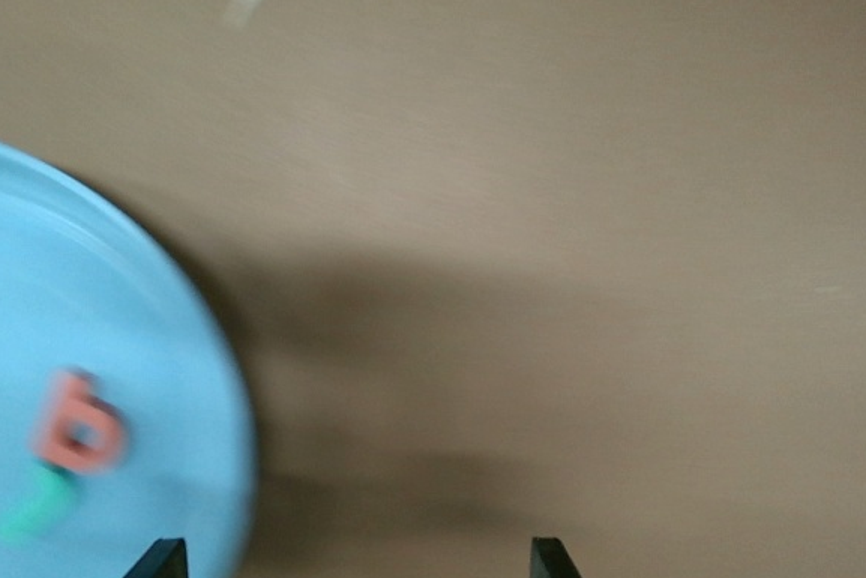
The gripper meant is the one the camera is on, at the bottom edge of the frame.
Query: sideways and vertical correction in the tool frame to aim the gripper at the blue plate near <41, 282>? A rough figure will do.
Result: left: 11 cm and up: 8 cm
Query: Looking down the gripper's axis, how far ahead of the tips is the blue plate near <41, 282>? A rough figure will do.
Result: 4 cm
